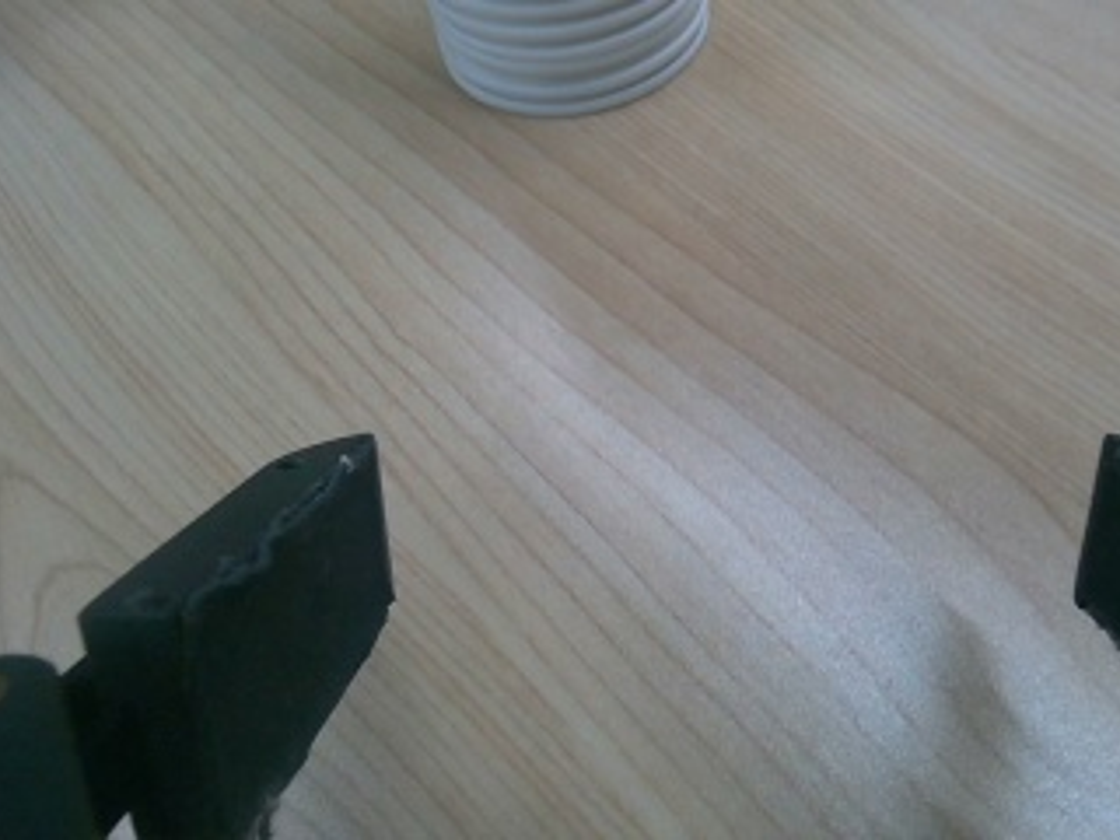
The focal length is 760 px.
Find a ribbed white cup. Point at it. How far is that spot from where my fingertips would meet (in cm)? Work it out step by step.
Where the fingertips would meet: at (723, 463), depth: about 11.2 cm
Ribbed white cup: at (544, 57), depth: about 17.4 cm
Ahead = object depth - fingertip depth = 17.4 - 11.2 = 6.2 cm
Right of the fingertips: about -3.6 cm
Down from the fingertips: about -8.9 cm
Straight-line distance = sqrt(ahead^2 + right^2 + down^2) = sqrt(6.2^2 + (-3.6)^2 + (-8.9)^2) = 11.4 cm
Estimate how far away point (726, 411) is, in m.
0.15
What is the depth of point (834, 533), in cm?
13.2
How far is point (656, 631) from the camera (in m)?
0.13
